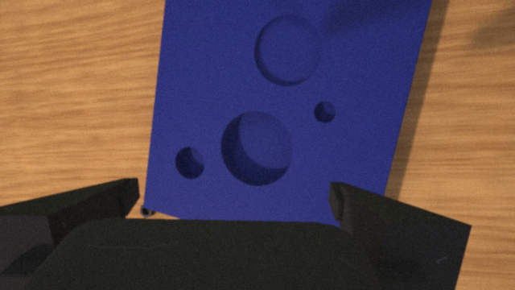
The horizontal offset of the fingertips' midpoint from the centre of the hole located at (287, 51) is 61 millimetres.
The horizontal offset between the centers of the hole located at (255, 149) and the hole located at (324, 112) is 47 millimetres.
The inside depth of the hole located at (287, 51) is 4 millimetres.
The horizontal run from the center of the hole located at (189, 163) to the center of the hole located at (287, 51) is 94 millimetres.
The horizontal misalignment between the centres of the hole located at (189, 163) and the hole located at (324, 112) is 93 millimetres.
